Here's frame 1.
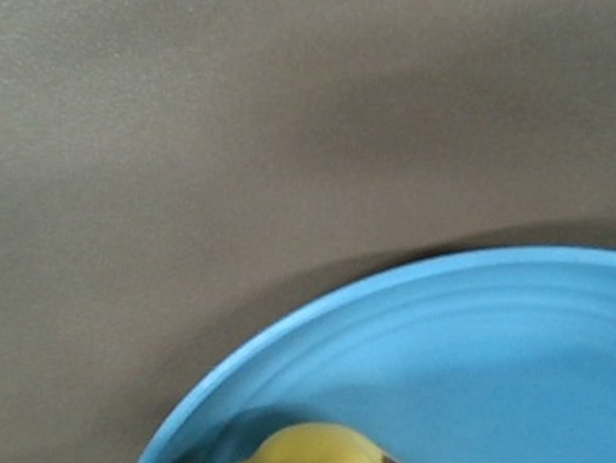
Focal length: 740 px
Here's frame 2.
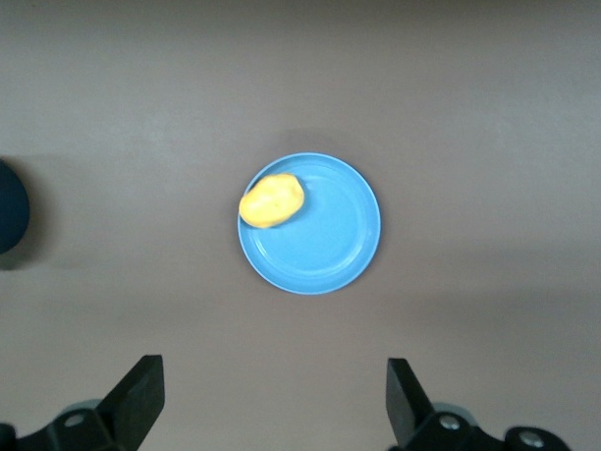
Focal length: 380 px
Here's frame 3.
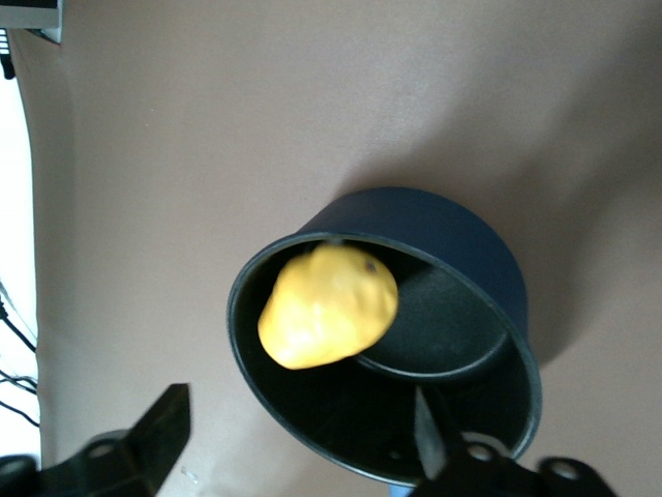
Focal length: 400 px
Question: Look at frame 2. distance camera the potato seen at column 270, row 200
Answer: Approximately 50.4cm

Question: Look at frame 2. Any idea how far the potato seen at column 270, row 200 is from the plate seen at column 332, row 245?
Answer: Approximately 11.5cm

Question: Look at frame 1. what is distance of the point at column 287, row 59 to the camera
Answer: Approximately 16.8cm

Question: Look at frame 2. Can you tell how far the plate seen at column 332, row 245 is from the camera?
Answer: Approximately 55.1cm

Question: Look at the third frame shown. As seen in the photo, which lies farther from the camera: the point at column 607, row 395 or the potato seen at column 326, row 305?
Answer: The point at column 607, row 395

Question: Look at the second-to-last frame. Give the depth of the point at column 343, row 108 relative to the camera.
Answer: Approximately 53.5cm

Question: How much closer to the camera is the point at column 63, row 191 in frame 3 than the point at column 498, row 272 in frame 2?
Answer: 15.2cm

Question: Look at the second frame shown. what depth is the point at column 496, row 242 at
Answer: Approximately 53.2cm

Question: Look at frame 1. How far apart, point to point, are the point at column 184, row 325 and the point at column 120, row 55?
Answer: Approximately 6.6cm

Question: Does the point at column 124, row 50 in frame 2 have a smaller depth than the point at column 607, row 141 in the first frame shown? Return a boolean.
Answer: False

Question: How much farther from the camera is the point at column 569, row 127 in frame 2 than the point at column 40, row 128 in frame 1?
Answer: 33.2cm

